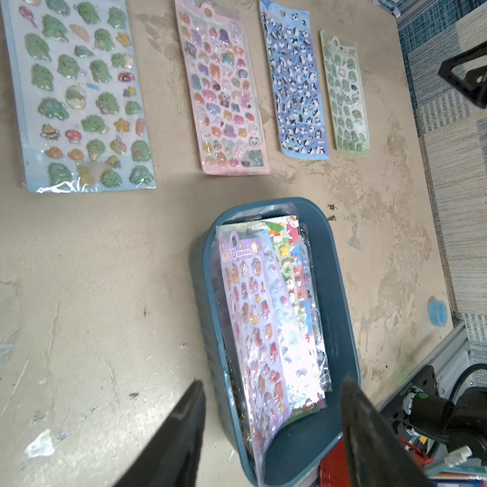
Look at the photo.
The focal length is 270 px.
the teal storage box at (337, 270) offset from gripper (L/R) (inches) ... right by 2.9
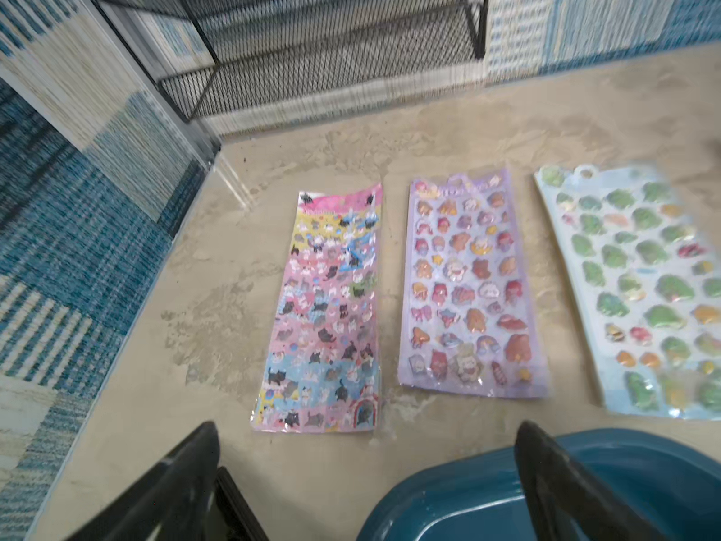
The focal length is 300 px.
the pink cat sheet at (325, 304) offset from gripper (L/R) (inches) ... left by 1.5
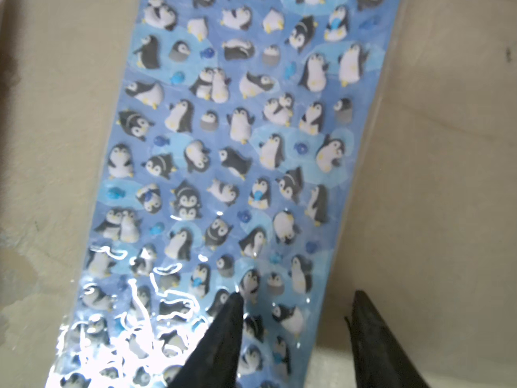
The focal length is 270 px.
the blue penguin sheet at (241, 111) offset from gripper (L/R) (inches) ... left by 0.8
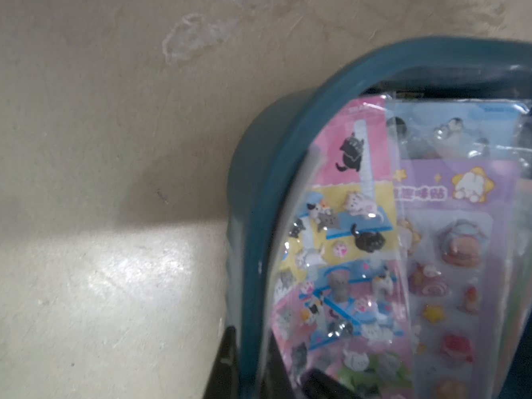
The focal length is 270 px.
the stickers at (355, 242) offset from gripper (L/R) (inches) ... right by 1.9
